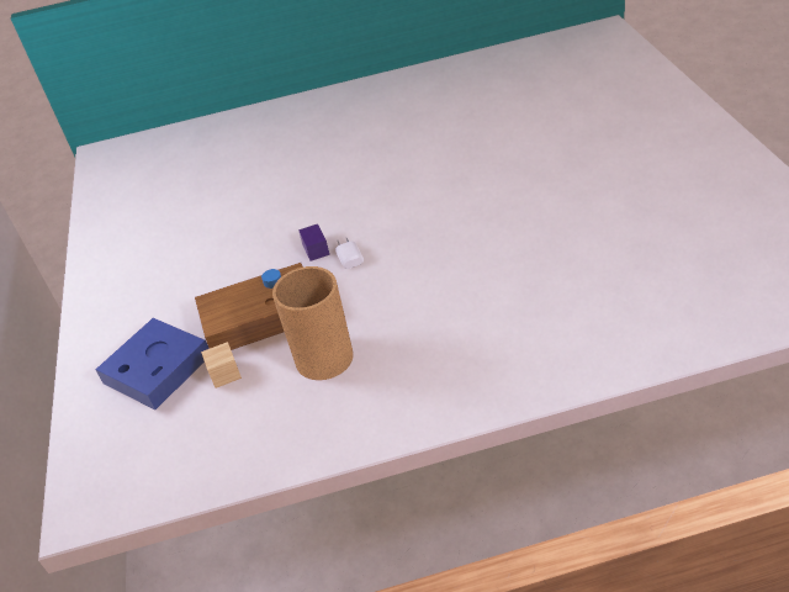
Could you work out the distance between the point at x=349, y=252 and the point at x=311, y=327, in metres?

0.225

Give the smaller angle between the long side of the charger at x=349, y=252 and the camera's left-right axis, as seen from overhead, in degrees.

71

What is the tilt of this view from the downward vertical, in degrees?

48

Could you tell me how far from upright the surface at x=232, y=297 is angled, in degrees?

90

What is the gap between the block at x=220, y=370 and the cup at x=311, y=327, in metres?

0.067

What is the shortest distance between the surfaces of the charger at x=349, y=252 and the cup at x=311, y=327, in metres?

0.125

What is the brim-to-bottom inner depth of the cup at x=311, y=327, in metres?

0.114

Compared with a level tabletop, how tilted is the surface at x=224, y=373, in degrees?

90

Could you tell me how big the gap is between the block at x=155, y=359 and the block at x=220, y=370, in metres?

0.016

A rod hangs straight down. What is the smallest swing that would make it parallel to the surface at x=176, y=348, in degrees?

90

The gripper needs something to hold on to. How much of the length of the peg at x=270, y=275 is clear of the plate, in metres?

0.012

